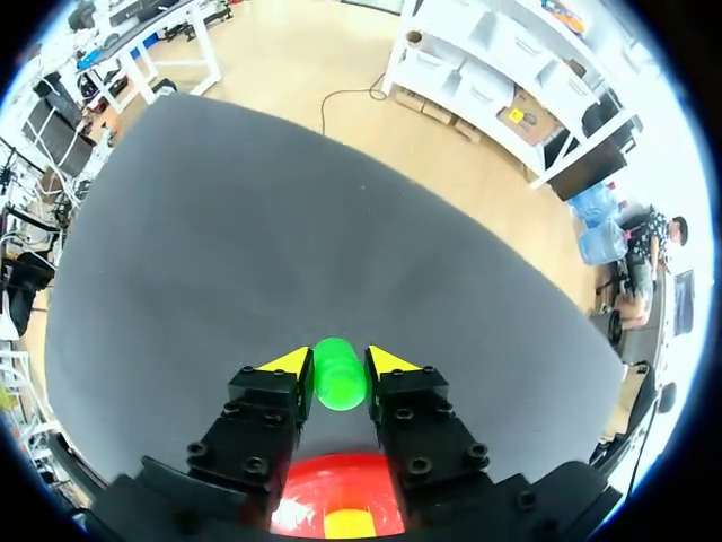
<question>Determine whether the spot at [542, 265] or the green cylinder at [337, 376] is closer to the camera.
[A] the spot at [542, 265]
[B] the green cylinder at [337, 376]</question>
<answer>[B]</answer>
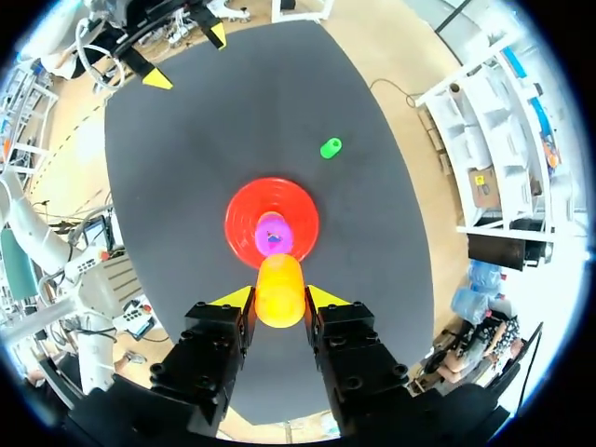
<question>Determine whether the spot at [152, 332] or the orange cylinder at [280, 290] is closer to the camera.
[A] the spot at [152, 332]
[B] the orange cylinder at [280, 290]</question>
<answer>[B]</answer>
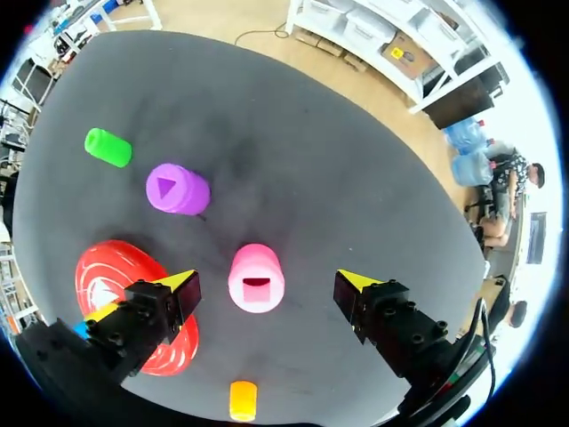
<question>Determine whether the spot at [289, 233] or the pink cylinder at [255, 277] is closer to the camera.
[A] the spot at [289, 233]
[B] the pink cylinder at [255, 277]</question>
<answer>[B]</answer>
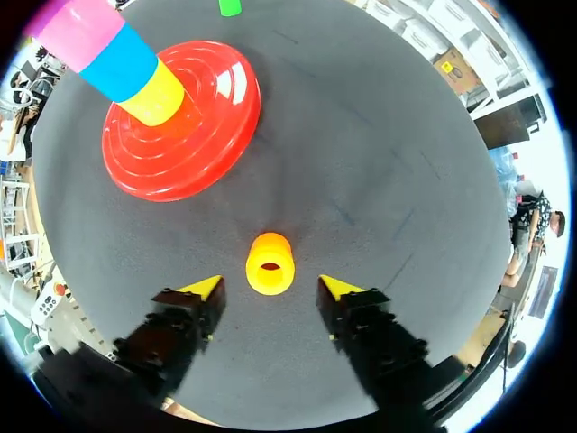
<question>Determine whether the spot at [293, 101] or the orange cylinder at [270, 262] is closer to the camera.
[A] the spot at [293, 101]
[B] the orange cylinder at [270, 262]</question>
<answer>[B]</answer>
